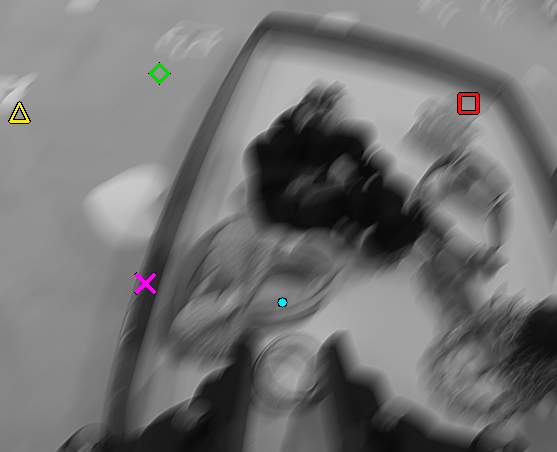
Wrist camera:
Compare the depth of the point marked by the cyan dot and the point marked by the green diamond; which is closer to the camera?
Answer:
the point marked by the cyan dot
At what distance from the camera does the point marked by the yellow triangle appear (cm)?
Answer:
roughly 17.1 cm
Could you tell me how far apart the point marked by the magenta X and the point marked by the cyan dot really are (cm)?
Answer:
roughly 5.1 cm
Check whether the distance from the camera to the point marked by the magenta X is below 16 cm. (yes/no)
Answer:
yes
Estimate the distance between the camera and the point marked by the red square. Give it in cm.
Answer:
roughly 25.7 cm
